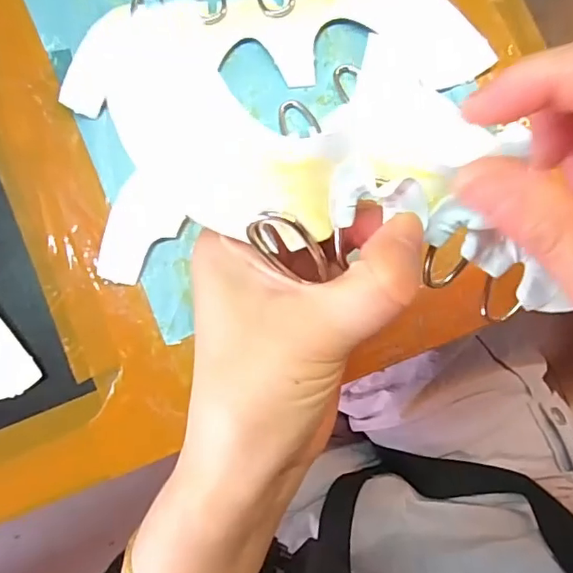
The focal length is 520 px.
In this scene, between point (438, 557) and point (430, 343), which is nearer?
point (430, 343)

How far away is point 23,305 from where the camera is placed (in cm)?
28.4

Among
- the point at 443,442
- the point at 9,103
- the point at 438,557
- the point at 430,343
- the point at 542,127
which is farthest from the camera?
the point at 443,442

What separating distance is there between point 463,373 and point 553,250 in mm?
270

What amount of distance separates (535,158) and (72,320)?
23.6 cm

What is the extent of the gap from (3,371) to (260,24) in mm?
229

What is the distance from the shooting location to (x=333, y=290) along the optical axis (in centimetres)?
15.5

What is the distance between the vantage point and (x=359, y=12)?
0.272 meters

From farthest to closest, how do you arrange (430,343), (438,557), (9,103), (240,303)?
(438,557)
(9,103)
(430,343)
(240,303)

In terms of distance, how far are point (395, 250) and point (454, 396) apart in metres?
0.270

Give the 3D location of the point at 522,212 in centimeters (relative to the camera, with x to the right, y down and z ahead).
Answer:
(5.8, -1.8, 12.7)

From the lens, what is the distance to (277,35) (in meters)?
0.279

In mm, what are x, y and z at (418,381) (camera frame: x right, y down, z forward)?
(94, 67, 368)

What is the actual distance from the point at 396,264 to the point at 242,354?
0.186 ft

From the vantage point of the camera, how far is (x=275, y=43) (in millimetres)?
279

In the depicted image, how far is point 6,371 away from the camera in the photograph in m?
0.284

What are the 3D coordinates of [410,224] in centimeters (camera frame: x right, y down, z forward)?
(3.8, -1.9, 15.8)

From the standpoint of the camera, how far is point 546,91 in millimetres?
123

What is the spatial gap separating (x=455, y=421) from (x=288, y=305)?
0.279m

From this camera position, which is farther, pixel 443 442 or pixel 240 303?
pixel 443 442

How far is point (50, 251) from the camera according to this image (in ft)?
0.941

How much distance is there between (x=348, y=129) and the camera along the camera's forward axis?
0.156 metres

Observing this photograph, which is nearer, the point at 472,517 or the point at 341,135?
the point at 341,135
